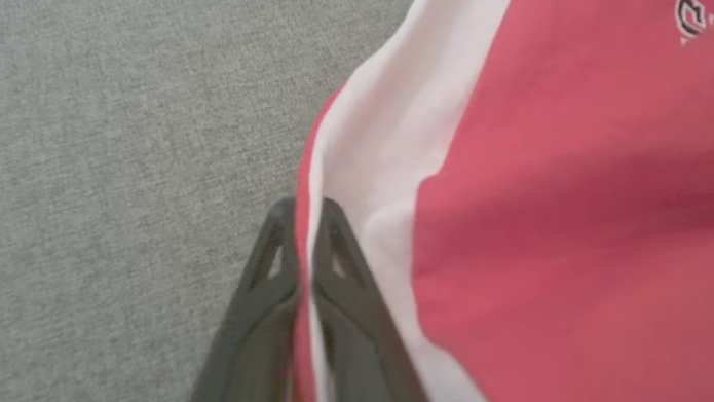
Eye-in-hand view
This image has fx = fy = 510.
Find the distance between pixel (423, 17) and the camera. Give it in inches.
5.2 inches
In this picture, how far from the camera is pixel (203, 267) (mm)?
116 millimetres
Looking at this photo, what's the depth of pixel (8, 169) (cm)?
11.9 centimetres
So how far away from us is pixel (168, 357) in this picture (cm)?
10.8 centimetres
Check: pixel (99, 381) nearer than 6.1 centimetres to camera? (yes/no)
no
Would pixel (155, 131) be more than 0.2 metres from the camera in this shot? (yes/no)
no
